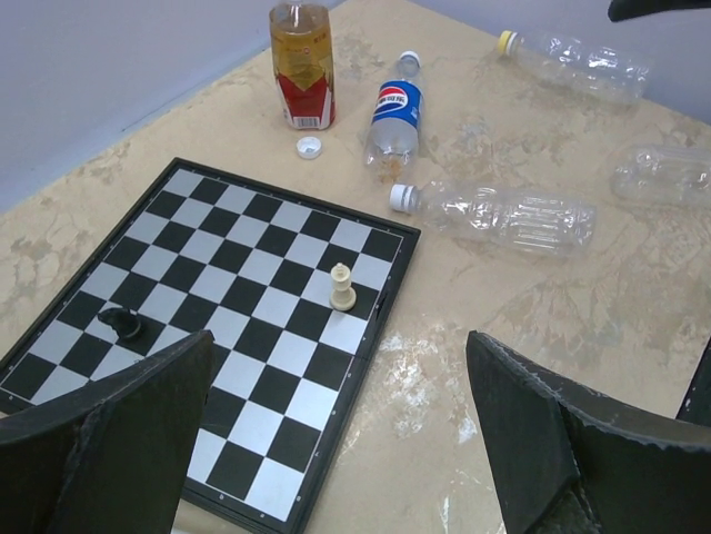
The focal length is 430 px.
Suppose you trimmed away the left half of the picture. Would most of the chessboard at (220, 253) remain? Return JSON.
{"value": "no"}
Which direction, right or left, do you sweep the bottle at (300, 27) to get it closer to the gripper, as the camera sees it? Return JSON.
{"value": "right"}
